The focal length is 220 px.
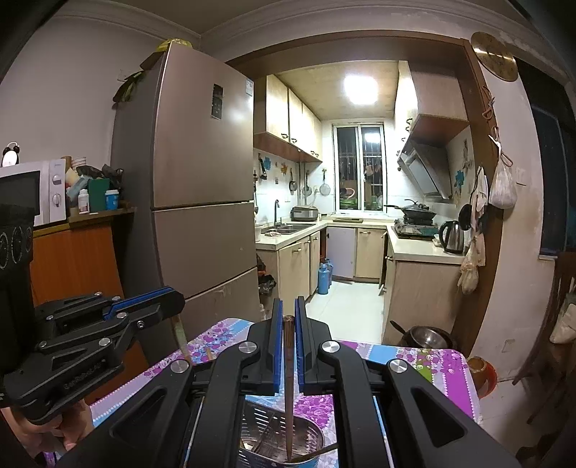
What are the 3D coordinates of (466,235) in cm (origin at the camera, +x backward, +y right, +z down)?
(-112.2, 120.1, -6.1)

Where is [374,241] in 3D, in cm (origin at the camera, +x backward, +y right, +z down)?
(-258.6, 107.7, -5.1)

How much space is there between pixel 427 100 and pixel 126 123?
1665 mm

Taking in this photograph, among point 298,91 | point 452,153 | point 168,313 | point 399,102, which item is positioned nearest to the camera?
point 168,313

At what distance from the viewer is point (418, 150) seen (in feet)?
4.94

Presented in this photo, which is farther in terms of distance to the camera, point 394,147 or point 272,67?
point 394,147

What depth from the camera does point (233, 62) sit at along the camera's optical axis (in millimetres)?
1106

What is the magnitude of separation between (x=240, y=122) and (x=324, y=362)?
3.584ft

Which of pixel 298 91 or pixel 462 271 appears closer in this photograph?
pixel 462 271

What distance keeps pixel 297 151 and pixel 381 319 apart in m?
2.00

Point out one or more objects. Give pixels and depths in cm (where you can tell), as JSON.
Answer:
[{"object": "chair", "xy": [550, 322]}, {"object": "metal pot", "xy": [427, 335], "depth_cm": 114.3}, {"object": "tall fridge", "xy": [202, 202], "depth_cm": 80.8}]

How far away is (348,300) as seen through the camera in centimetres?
234.6

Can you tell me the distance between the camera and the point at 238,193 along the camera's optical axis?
1.00 m

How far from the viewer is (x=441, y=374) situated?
0.37m

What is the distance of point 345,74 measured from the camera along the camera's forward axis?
1587mm

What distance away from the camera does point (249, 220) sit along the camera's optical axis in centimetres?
108.6

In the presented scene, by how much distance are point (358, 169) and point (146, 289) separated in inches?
122.75

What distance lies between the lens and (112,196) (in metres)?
0.64
